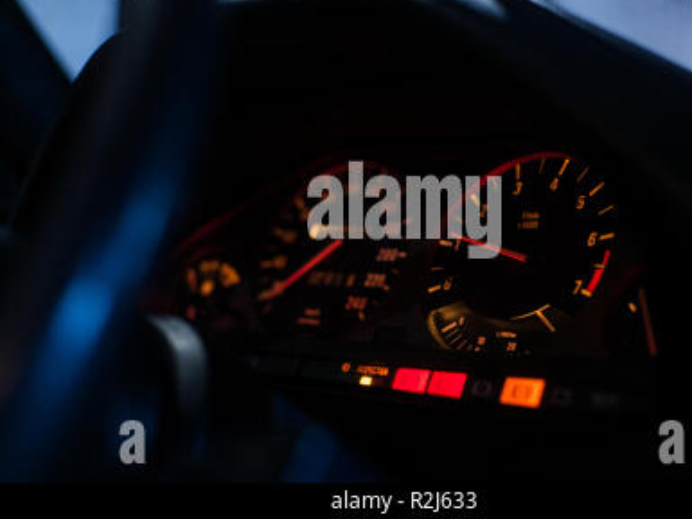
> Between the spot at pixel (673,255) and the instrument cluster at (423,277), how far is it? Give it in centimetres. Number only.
20.4
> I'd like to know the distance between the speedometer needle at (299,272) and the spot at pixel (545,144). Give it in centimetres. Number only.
14.9
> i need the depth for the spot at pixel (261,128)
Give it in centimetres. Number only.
66.4
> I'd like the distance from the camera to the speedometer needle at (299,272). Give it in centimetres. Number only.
66.2
